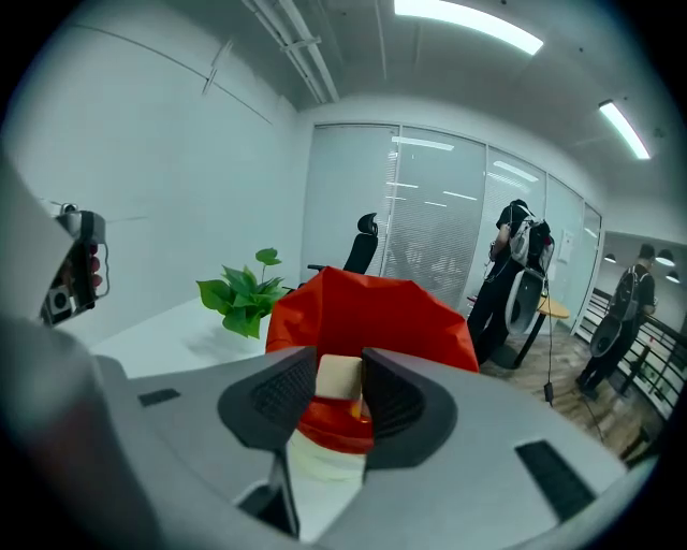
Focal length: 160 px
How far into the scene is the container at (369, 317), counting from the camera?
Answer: Along the camera's viewing axis, the container at (369, 317) is 0.18 m out.
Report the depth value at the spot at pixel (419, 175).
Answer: Relative to the camera, the spot at pixel (419, 175) sits at a depth of 1.59 m.
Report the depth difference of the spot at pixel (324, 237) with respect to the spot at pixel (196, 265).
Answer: The depth offset of the spot at pixel (324, 237) relative to the spot at pixel (196, 265) is 1.04 m.
